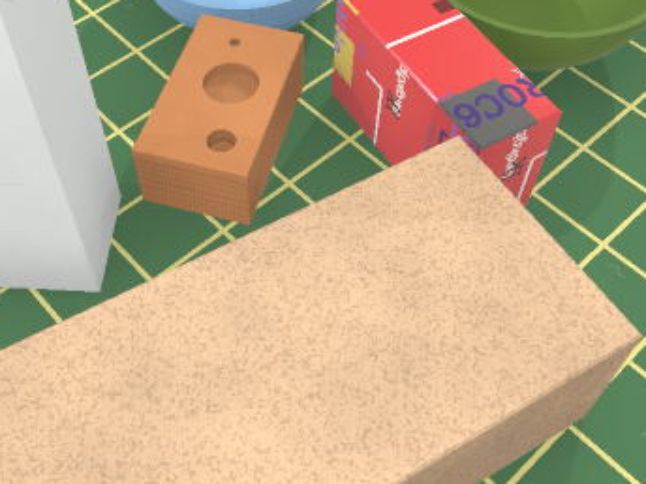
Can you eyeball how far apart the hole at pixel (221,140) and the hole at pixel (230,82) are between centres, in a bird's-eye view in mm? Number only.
29

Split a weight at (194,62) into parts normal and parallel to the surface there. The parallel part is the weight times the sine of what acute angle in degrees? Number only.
0

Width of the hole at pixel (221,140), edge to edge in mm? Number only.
11

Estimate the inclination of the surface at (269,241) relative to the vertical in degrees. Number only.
90

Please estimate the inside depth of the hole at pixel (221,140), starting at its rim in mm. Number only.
7

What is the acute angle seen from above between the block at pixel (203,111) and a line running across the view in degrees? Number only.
75

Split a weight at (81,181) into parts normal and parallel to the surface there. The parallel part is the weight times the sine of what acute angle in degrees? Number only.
90

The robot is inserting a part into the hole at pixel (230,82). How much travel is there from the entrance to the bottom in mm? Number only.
5

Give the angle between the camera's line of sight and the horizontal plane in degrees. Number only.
56

